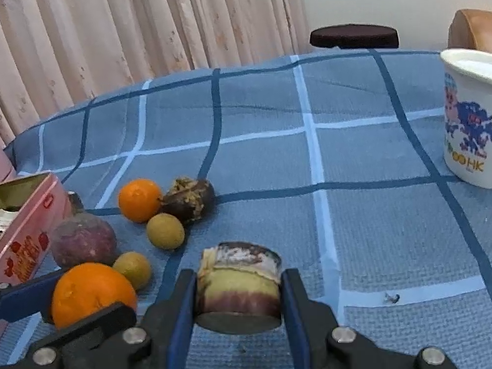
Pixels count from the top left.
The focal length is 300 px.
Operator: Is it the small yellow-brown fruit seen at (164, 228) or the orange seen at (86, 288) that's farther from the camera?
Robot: small yellow-brown fruit
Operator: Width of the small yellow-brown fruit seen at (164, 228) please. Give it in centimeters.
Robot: 2.6
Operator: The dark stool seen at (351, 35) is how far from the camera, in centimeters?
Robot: 163.3
